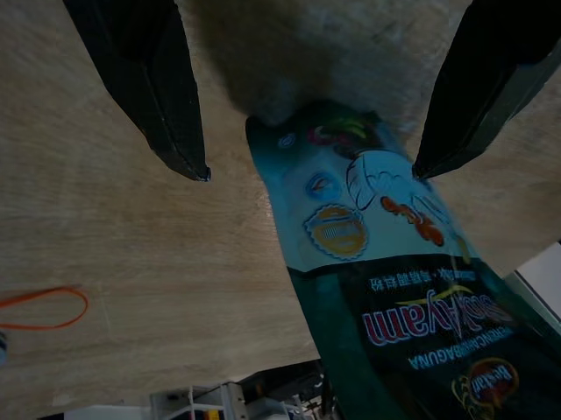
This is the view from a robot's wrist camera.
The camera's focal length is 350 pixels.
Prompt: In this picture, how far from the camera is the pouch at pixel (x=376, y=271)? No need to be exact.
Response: About 12 cm from the camera.

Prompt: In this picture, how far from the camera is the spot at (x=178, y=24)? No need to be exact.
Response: About 7 cm from the camera.

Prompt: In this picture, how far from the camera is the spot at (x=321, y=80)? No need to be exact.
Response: About 14 cm from the camera.

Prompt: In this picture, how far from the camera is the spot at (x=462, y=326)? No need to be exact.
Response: About 11 cm from the camera.

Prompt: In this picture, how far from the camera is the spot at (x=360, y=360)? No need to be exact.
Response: About 10 cm from the camera.

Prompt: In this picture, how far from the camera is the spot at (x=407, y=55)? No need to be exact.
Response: About 15 cm from the camera.

